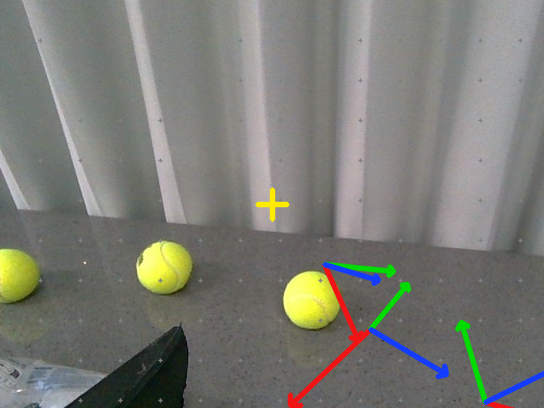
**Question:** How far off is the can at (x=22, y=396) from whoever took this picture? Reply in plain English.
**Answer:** The can at (x=22, y=396) is at a depth of 343 mm.

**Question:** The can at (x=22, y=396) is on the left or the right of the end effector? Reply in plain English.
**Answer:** To reach the can at (x=22, y=396), the hand has to go left.

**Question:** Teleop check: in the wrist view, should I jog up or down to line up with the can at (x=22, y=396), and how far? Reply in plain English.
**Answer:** The gripper's vertical error to the can at (x=22, y=396), expressed in its own frame, is 208 mm down.

